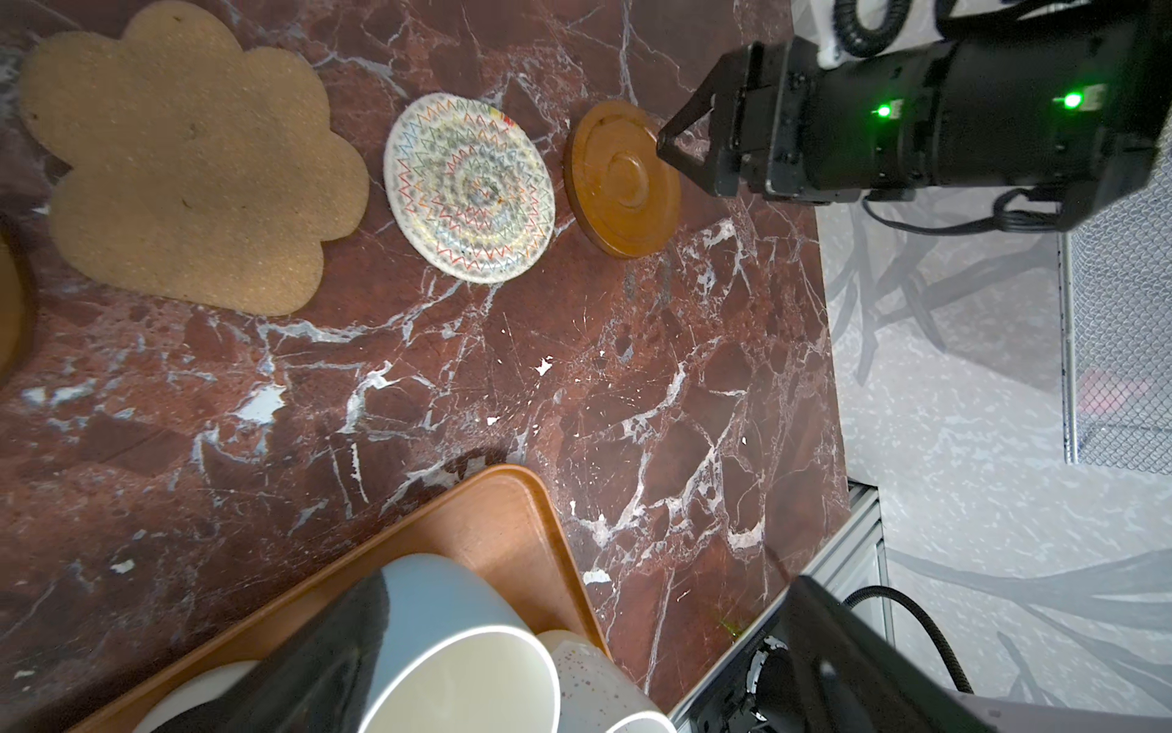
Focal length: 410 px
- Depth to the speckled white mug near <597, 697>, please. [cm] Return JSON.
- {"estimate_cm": 21.6}
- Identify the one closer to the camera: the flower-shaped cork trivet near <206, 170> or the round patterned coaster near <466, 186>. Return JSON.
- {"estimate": "flower-shaped cork trivet"}
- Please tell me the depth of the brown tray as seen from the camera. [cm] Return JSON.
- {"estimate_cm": 26.9}
